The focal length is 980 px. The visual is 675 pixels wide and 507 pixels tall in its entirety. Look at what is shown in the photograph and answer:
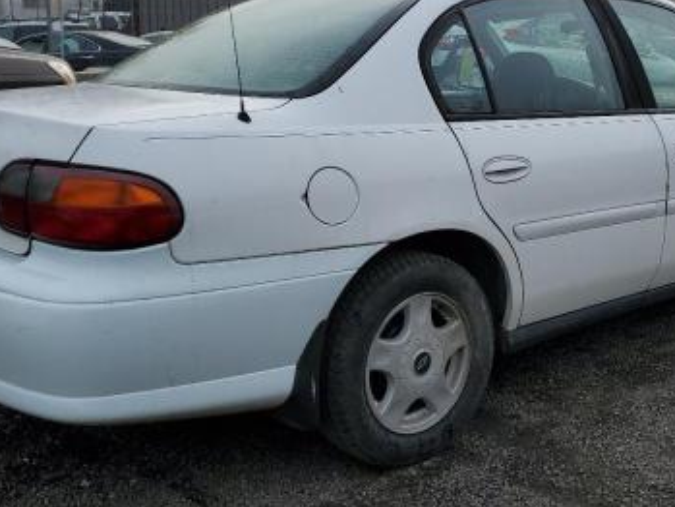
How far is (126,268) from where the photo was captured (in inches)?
98.6

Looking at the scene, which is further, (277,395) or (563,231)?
(563,231)

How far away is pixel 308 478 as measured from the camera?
119 inches

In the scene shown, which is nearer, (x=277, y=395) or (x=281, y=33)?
(x=277, y=395)

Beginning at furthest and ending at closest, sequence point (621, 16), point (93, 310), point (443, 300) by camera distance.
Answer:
point (621, 16)
point (443, 300)
point (93, 310)

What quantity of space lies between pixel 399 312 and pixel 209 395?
2.09 ft

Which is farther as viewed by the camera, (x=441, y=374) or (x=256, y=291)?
(x=441, y=374)

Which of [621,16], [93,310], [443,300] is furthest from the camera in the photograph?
[621,16]

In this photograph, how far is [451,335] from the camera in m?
3.11

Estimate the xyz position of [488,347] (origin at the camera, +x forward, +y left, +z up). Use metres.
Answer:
(3.18, -0.49, -0.30)

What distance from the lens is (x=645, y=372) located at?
3.84 meters

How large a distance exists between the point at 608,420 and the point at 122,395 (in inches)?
67.9

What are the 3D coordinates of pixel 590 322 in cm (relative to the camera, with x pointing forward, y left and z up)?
(359, -94, -26)

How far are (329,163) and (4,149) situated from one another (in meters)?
0.86

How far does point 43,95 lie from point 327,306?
116 cm

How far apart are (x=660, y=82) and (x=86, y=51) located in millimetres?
16840

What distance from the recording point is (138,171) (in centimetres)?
248

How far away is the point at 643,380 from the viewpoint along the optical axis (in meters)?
3.76

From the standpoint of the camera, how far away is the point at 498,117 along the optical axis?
3.18 meters

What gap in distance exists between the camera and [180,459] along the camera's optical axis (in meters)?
3.17

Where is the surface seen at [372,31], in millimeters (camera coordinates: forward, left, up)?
(3061, -109, 696)

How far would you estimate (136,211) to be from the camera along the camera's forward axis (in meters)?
2.48

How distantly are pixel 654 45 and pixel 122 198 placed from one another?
7.78 feet
